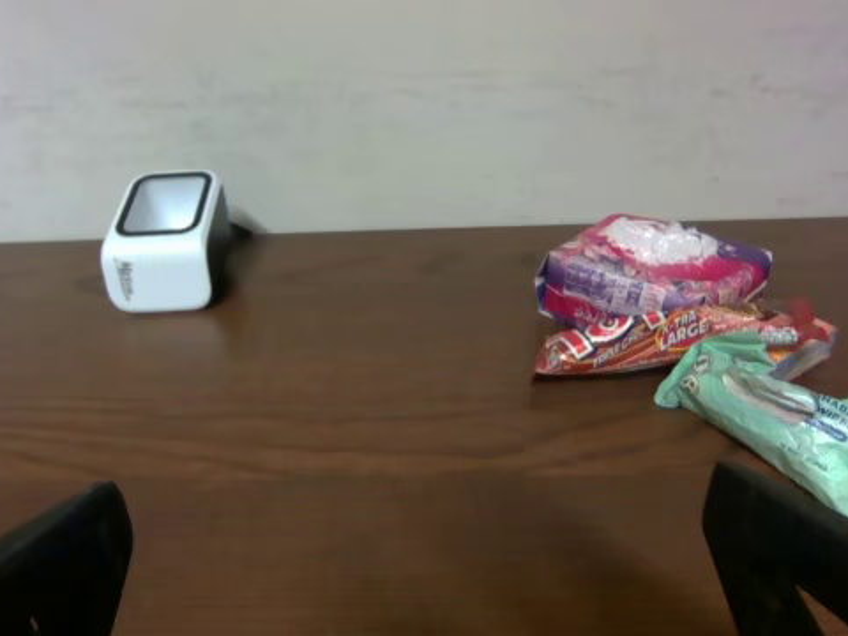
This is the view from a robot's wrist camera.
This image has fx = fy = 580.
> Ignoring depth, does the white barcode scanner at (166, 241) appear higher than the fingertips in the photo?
Yes
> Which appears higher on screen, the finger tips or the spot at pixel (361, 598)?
The finger tips
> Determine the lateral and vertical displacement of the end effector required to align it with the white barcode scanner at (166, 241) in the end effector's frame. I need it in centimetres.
Left: 19.2 cm, then down: 6.5 cm
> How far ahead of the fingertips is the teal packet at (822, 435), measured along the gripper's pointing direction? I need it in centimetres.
15.5 cm
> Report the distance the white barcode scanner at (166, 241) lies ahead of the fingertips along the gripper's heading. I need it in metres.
0.369 m
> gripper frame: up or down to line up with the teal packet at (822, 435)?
Down
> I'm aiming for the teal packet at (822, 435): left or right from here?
Right
